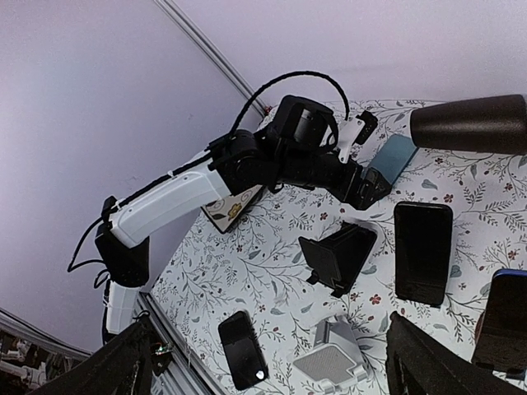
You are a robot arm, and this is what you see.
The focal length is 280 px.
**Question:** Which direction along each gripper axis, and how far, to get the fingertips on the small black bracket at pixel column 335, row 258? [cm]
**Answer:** 9.6 right, 14.7 down and 23.5 forward

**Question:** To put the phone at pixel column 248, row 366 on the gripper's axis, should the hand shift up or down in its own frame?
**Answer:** down

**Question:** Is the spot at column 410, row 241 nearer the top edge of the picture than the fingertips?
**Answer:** yes

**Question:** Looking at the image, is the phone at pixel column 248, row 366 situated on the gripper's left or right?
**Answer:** left

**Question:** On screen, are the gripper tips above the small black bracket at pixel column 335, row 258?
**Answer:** no

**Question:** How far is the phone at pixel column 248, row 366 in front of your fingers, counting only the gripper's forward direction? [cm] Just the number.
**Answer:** 19.9

